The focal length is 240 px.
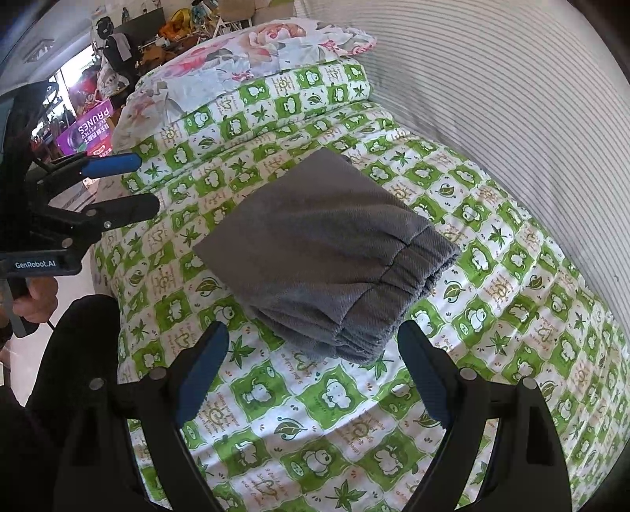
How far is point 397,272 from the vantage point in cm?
14.2

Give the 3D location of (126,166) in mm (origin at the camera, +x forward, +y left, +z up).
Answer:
(157, 166, 84)

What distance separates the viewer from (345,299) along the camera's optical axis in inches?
5.42

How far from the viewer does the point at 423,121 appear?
14.30 inches

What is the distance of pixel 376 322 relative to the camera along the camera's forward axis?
0.125m

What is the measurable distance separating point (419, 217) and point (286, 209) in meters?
0.115

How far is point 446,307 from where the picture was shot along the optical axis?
19.6 cm

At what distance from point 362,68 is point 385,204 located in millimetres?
368

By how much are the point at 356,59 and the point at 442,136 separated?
26.5 cm

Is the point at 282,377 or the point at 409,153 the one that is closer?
the point at 282,377

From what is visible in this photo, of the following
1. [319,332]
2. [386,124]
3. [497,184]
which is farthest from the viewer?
[386,124]

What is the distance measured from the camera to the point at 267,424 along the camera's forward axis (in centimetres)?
16.5

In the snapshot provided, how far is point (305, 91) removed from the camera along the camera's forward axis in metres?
0.332

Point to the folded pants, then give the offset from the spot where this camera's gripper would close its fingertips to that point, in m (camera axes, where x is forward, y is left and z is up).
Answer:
(326, 252), offset (0.045, -0.009, 0.042)

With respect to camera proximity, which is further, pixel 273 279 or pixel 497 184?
pixel 497 184

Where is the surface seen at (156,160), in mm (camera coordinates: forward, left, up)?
(297, 242, 155)

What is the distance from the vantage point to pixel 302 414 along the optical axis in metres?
0.167

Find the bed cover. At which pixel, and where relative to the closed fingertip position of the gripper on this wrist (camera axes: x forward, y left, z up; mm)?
(315,452), offset (18, -1, -116)

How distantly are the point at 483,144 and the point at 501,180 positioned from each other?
0.214ft
